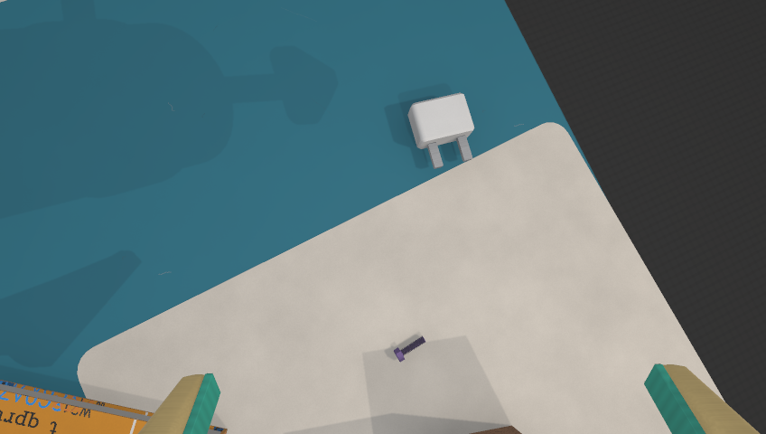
Operator: How far must I translate sideways so my jaws align with the plug seen at (442,125)? A rough figure will do.
Robot: Right by 3 centimeters.
Operator: how far till the fingertips are even with the plug seen at (442,125)
A rough figure will do.
Robot: 22 centimeters.
Operator: Tell me the gap between the fingertips and the bolt seen at (408,348). A rough figure will do.
Robot: 19 centimeters.
Operator: What's the straight-line gap from fingertip to the point at (387,199)? A rough figure will do.
Robot: 21 centimeters.
Operator: How far is it, along the gripper's heading, from the fingertips to the point at (77,322)? A rough figure will do.
Robot: 13 centimeters.
